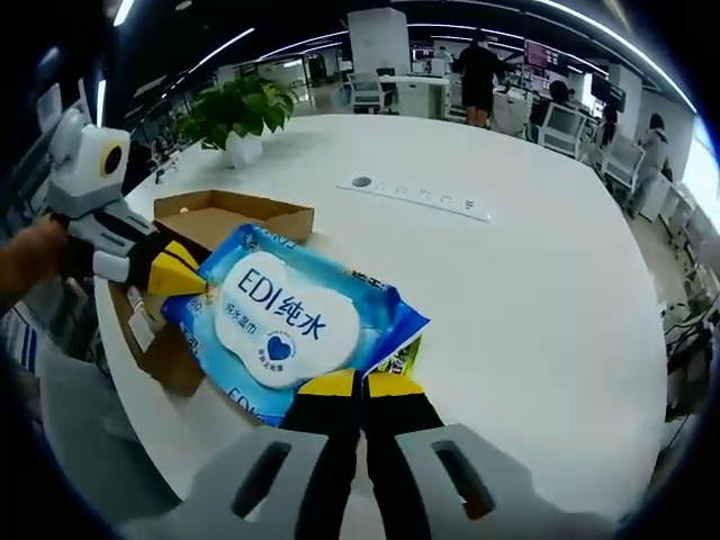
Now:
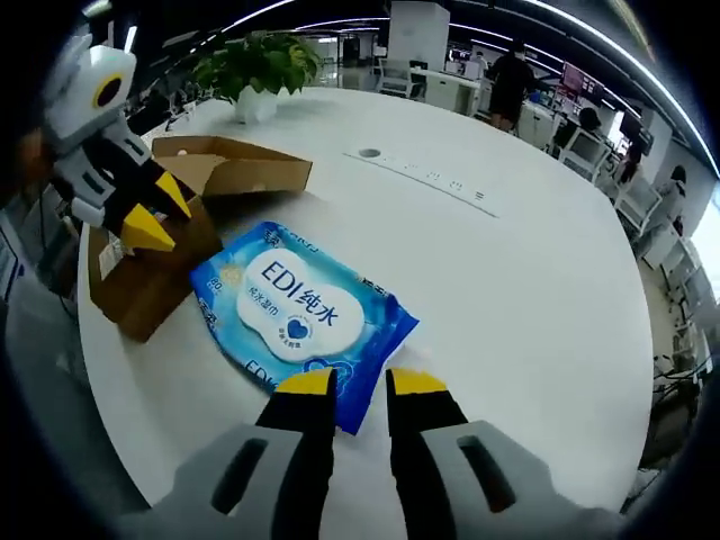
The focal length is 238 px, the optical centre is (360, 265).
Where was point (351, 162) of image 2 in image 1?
[345, 194]
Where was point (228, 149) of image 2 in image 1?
[228, 202]
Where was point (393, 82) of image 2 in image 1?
[365, 95]
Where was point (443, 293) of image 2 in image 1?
[452, 304]
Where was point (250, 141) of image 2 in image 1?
[247, 191]
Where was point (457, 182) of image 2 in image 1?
[447, 196]
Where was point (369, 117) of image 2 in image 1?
[352, 143]
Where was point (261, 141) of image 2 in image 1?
[257, 188]
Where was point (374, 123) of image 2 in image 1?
[358, 148]
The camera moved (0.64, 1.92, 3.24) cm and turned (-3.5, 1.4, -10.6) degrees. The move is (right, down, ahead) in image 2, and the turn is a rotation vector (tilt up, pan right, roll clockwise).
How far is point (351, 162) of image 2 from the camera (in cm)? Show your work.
Same point in image 1: (345, 194)
Lens distortion: too large to triangulate
Depth ≈ 38.4 cm
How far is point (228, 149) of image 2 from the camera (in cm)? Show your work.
Same point in image 1: (228, 202)
Lens distortion: too large to triangulate
Depth ≈ 36.4 cm
